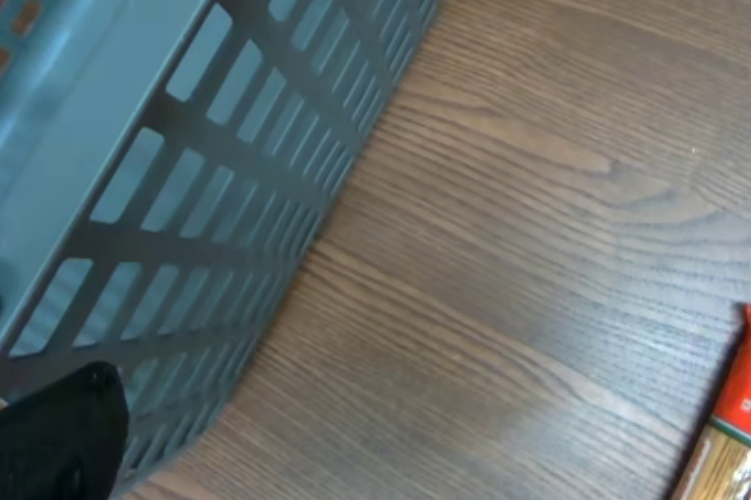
To bring the fingertips to the grey basket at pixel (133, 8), the gripper must move 0.059 meters to the left, 0.050 meters up and 0.050 meters forward.
